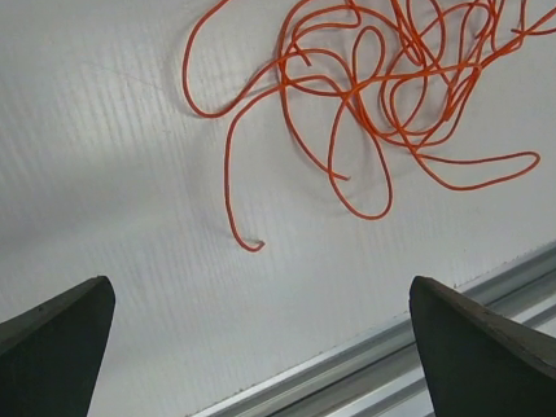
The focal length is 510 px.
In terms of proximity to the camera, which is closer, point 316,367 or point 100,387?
point 100,387

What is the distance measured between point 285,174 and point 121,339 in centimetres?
11.5

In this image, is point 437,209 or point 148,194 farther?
point 437,209

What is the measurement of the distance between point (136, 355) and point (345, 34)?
19.2 centimetres

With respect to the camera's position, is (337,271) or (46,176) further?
(337,271)

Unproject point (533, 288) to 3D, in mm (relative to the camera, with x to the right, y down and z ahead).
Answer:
(181, 57, 364)

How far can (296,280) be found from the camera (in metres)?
0.274

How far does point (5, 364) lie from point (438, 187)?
26.4 centimetres

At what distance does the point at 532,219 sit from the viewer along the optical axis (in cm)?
34.7

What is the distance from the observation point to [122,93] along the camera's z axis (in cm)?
21.8

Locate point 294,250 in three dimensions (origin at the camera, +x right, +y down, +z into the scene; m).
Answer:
(0.007, 0.023, 0.270)

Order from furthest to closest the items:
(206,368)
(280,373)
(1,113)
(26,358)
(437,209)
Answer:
(437,209) > (280,373) > (206,368) > (1,113) > (26,358)

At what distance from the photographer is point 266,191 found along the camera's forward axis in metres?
0.257

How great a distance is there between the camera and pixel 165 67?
0.225 meters

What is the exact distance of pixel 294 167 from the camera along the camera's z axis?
26.1 centimetres

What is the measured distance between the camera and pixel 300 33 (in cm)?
24.3

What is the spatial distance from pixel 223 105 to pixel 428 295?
143 millimetres

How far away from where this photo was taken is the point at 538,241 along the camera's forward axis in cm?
35.6

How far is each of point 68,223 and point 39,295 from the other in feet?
0.116

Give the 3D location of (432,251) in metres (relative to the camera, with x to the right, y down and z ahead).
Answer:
(0.093, 0.027, 0.313)

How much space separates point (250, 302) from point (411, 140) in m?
0.128

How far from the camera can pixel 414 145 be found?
286 mm

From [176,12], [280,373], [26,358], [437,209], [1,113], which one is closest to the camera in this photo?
[26,358]
